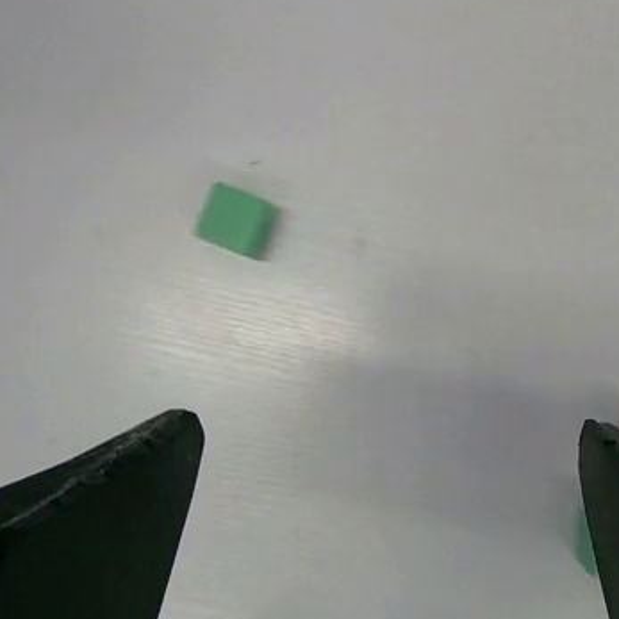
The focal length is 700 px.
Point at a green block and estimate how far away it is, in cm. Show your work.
Pixel: (238, 220)
Endpoints: (226, 249), (247, 193)
Apparent size = √((247 - 226)² + (249 - 193)²) = 60 px
Actual size ≈ 3.1 cm
Distance from the camera = focal length · actual size / apparent size = 700 · 3.1 / 60 = 36.2 cm
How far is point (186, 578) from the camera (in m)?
0.381
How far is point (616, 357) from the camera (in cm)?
38.9
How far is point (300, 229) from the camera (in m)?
0.381
